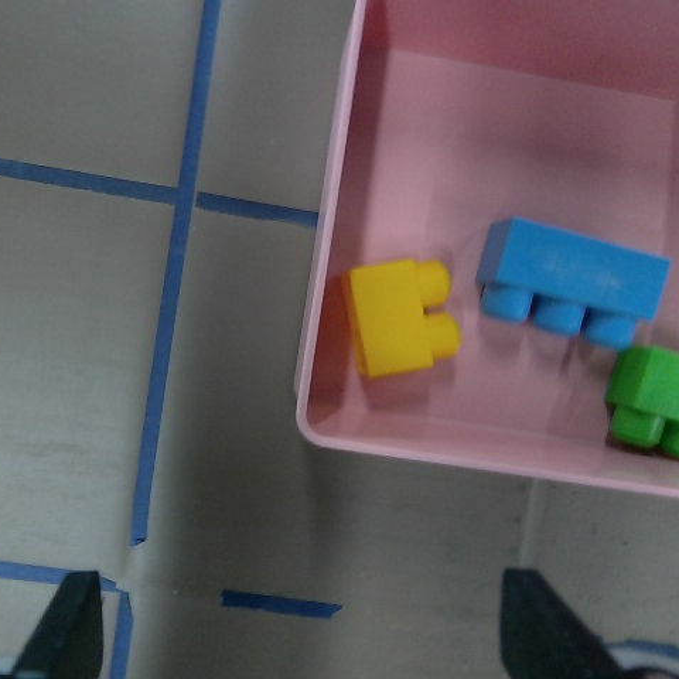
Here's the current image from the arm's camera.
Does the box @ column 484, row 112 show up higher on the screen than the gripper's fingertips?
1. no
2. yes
2.
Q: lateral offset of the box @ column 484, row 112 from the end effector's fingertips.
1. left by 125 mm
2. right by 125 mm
2.
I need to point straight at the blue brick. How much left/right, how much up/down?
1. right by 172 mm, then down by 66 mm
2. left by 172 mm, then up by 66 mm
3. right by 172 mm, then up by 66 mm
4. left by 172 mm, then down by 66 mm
3.
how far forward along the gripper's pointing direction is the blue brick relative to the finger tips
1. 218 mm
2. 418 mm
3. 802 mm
1.
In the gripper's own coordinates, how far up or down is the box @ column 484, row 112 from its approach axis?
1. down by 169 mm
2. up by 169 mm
2.
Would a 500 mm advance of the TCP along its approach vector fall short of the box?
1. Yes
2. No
2.
